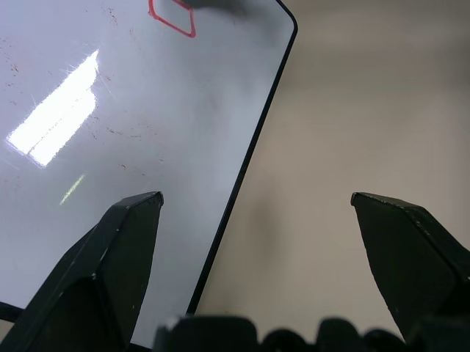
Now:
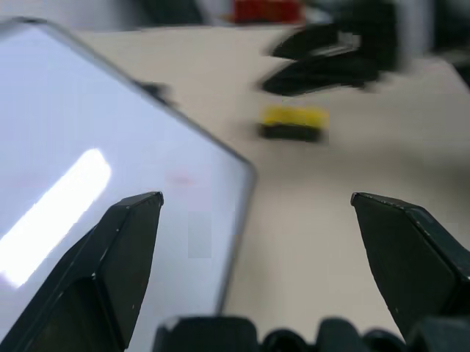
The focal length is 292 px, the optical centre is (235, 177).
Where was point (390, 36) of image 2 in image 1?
out of view
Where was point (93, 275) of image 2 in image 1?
on the gripper
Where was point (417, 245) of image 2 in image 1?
on the gripper
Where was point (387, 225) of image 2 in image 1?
on the gripper
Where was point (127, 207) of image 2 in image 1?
on the gripper
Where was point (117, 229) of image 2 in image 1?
on the gripper
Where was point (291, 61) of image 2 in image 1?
out of view
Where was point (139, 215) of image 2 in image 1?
on the gripper
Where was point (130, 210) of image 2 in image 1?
on the gripper
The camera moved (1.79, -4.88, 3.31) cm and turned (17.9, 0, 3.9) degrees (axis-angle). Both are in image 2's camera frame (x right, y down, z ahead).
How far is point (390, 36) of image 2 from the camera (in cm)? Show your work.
In image 1: out of view, so can't triangulate
Depth ≈ 20.8 cm
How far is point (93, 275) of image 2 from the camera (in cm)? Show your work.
In image 1: it moves with the camera, so can't triangulate
Depth ≈ 5.8 cm
